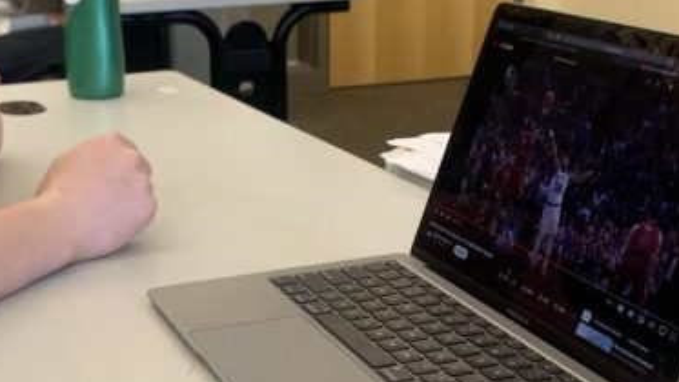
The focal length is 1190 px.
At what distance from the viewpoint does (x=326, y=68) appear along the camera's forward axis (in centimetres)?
512

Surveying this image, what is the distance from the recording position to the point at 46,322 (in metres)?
0.88

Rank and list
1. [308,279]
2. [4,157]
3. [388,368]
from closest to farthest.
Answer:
[388,368] → [308,279] → [4,157]

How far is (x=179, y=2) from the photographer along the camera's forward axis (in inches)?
120

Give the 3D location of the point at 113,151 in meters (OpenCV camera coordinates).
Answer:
(-0.21, -0.04, 1.09)

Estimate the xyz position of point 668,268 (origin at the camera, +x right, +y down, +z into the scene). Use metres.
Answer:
(0.19, 0.05, 0.75)

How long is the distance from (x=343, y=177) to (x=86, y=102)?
1.76ft

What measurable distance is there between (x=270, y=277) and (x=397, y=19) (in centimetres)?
432

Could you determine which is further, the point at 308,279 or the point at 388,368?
the point at 308,279

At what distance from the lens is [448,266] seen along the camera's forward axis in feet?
3.10

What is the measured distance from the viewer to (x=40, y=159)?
135 cm

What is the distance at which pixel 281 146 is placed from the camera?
55.1 inches

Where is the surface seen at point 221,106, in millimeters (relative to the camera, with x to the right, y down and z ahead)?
(-162, -116, 1625)

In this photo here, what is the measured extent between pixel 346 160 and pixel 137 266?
0.39 meters

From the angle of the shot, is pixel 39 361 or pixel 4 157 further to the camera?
pixel 4 157

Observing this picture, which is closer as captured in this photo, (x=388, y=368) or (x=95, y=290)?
(x=388, y=368)

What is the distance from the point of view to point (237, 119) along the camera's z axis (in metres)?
1.55

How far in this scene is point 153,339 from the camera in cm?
86

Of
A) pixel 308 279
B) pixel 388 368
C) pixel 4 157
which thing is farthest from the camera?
pixel 4 157

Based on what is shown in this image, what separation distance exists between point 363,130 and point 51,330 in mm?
3723

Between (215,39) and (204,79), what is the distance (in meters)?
0.87

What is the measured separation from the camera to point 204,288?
929 mm

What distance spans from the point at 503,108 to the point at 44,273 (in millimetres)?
388
